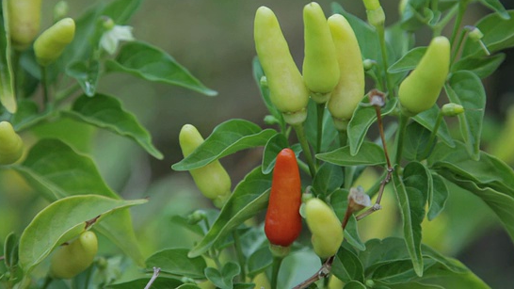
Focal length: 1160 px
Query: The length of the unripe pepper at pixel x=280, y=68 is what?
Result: 0.041 m
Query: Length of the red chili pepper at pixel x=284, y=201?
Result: 0.033 m
